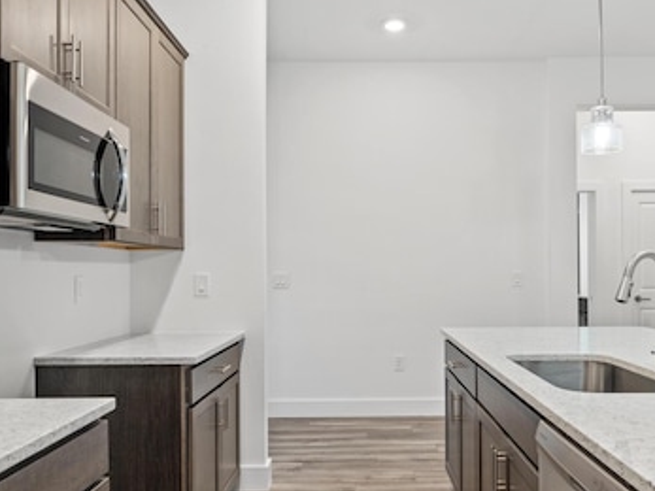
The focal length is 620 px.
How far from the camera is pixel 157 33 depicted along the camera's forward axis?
2.93 meters

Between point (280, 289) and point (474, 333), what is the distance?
7.62 ft

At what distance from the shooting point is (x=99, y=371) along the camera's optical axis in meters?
2.31

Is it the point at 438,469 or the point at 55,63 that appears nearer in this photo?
the point at 55,63

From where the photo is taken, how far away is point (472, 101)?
16.2ft

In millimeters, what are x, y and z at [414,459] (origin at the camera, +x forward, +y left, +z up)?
(3703, -537, -1313)

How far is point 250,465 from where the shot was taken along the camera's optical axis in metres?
3.23

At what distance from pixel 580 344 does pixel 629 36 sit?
2.99m

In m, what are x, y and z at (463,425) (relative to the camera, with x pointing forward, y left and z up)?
(2.64, -0.60, -0.79)

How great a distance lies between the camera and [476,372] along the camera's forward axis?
7.64 ft

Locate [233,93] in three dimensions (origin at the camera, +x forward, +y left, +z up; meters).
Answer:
(3.36, 0.50, 0.81)

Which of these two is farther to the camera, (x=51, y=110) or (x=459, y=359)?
(x=459, y=359)

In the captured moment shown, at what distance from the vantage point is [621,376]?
2045 mm

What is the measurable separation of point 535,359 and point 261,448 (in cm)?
165

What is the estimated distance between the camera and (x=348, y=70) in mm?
4969

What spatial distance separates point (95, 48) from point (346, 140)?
2.87 m

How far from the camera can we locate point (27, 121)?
64.7 inches

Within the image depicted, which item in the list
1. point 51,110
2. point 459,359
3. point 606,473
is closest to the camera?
point 606,473

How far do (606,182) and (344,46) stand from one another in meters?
2.41

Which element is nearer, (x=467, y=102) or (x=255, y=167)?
(x=255, y=167)

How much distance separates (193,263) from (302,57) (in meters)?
2.31

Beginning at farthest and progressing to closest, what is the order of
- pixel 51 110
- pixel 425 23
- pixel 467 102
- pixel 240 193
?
pixel 467 102, pixel 425 23, pixel 240 193, pixel 51 110

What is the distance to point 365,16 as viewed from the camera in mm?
4073
